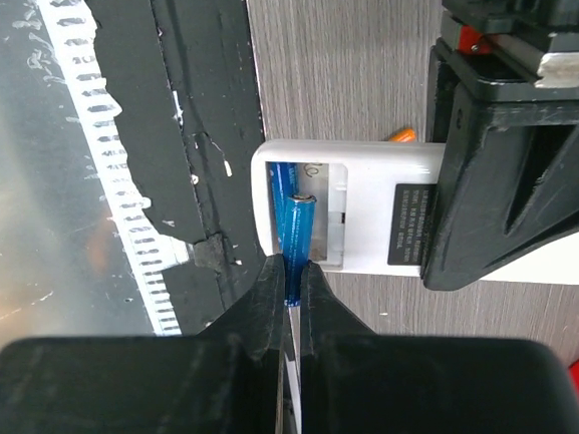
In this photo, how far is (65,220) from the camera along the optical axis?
1.035 feet

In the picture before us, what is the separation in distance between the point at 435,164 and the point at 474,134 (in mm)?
30

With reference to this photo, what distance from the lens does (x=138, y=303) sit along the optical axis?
360 millimetres

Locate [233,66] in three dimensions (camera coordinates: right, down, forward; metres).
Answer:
(-0.039, -0.106, 0.277)

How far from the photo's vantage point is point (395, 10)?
271 mm

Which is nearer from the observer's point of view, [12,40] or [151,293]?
[12,40]

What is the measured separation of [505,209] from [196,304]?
0.994 ft

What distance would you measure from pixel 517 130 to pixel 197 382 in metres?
0.10

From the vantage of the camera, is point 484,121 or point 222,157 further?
point 222,157

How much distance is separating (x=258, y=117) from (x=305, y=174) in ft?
0.56

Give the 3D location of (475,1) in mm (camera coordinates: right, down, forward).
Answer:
(50, -58, 103)

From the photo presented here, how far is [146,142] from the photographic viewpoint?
0.963ft

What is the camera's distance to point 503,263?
13.1 centimetres

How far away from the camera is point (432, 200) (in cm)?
13.0

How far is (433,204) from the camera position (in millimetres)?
131

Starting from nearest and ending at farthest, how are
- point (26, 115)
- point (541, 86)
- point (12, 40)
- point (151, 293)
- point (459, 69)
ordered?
point (541, 86) → point (459, 69) → point (12, 40) → point (26, 115) → point (151, 293)

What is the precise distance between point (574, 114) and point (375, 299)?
1.075ft

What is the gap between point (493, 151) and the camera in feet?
0.33

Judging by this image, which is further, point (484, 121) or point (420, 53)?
point (420, 53)

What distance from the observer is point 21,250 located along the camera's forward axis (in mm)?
323

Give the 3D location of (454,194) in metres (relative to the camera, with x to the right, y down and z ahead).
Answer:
(0.048, -0.006, 0.113)

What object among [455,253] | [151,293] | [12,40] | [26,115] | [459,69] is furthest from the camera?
[151,293]

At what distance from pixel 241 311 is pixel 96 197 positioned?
26.1cm
